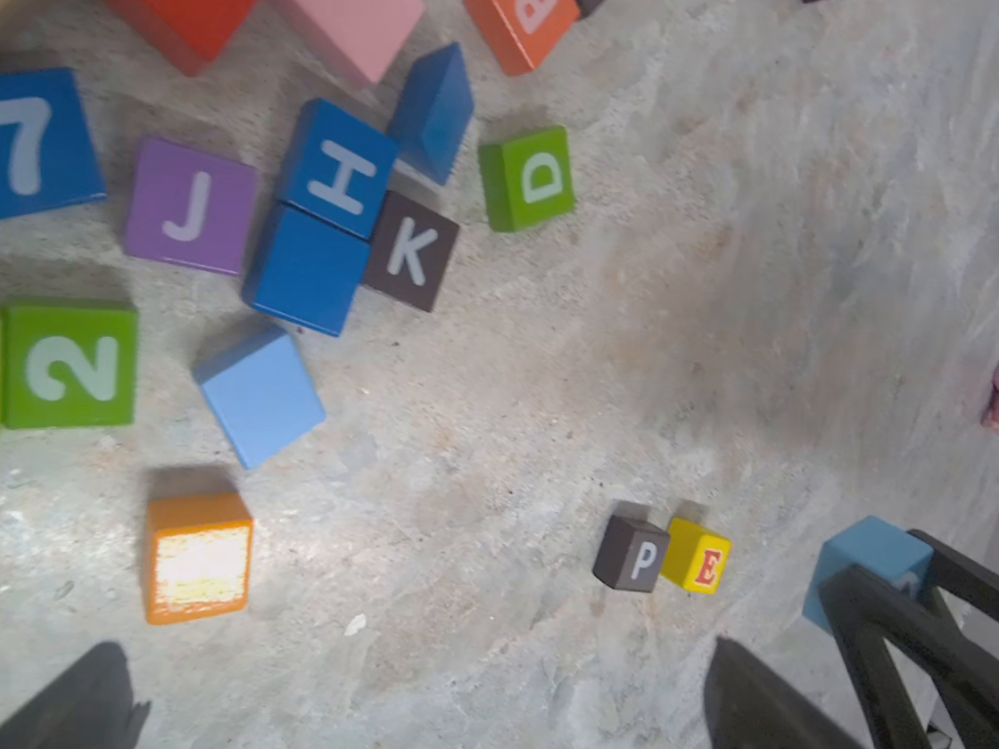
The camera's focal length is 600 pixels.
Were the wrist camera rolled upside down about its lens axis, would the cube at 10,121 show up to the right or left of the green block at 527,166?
right
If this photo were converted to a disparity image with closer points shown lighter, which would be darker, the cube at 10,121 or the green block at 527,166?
the green block
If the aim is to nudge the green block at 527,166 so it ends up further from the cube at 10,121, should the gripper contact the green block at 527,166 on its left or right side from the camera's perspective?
left
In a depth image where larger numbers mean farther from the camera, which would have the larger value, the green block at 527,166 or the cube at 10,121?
the green block
